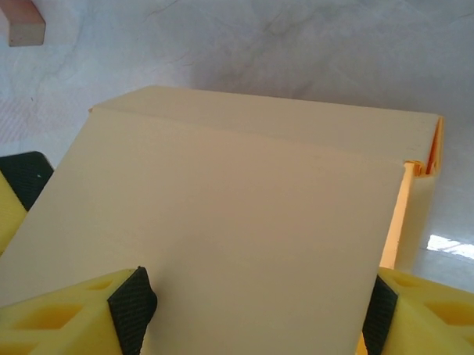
**Question:** Which way must you shift to be aligned with the tiny tan cube at <23, 23>: left or right?
A: left
B: right
**Answer:** A: left

**Question:** What's the camera depth reading for the tiny tan cube at <23, 23>?
A: 28.0 centimetres
B: 17.0 centimetres
C: 46.1 centimetres
**Answer:** A: 28.0 centimetres

